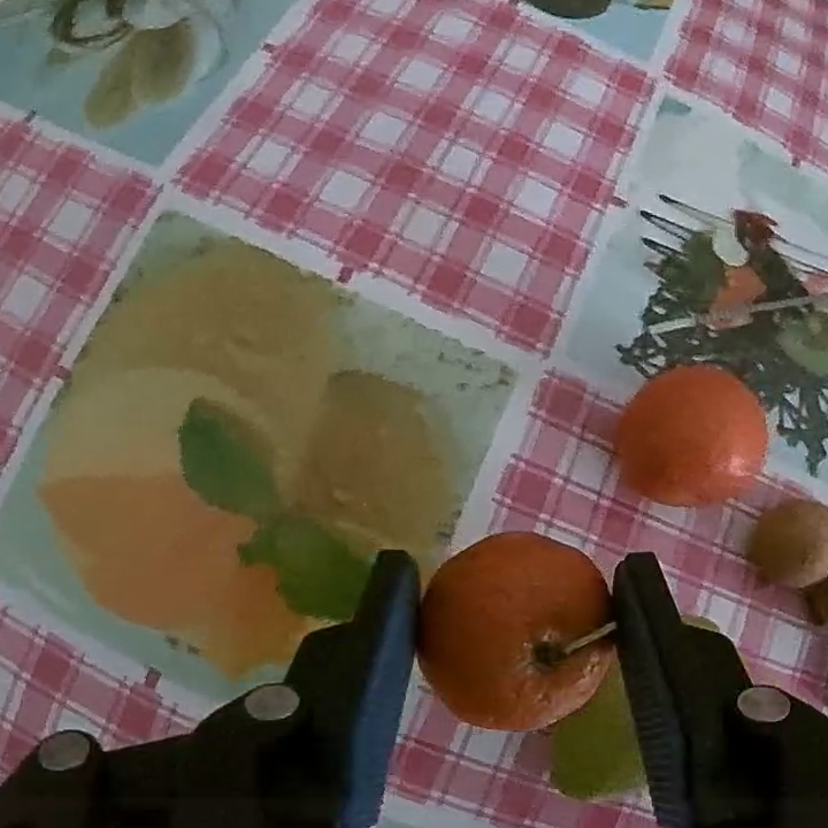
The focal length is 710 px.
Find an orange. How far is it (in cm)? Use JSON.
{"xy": [690, 434], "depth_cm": 16.6}
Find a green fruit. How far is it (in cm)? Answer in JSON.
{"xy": [595, 744], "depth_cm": 14.3}
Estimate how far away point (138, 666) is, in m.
0.147
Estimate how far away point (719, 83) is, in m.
0.247
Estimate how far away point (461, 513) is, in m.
0.179
